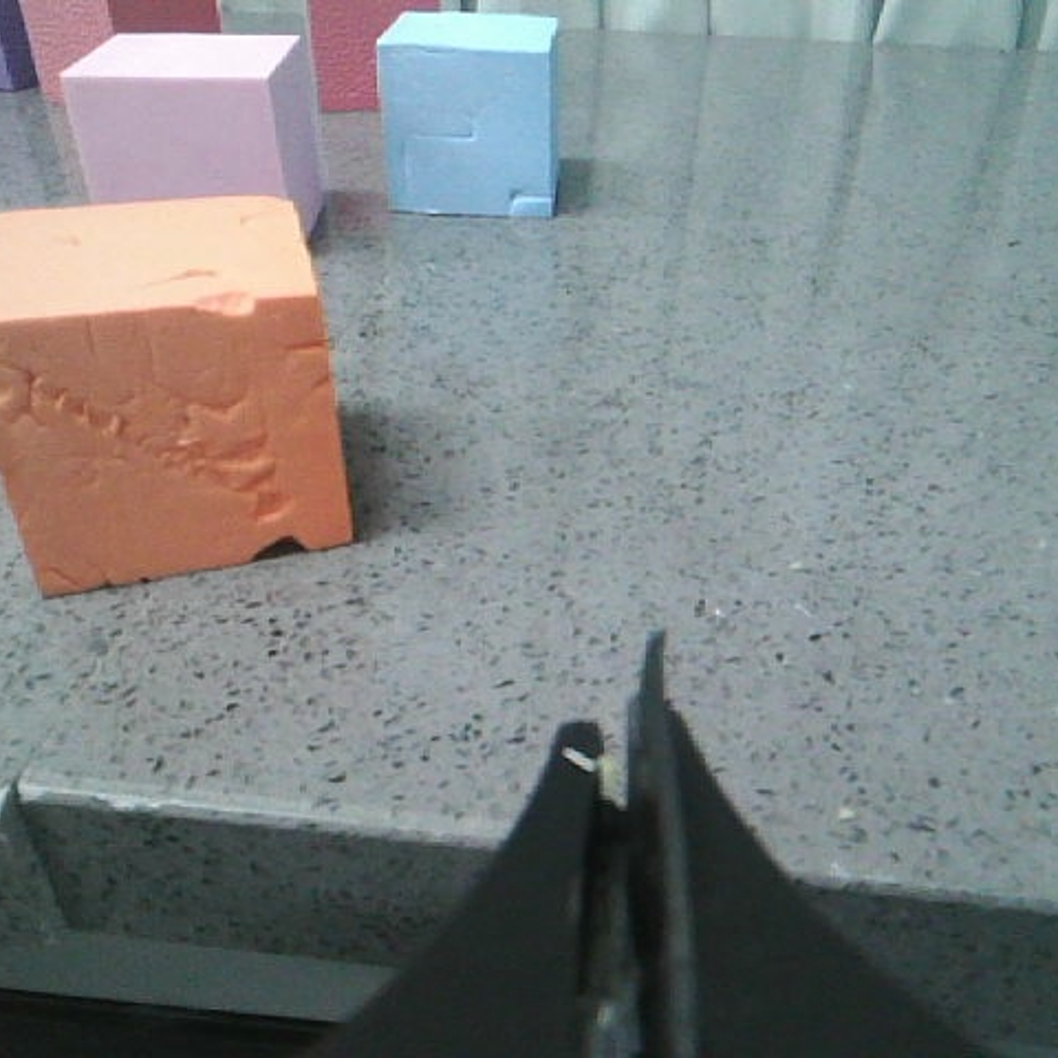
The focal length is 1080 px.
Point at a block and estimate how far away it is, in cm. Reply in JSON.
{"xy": [137, 340], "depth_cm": 19.9}
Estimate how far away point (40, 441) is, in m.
0.203
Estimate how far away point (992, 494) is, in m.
0.260
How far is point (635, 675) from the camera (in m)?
0.206
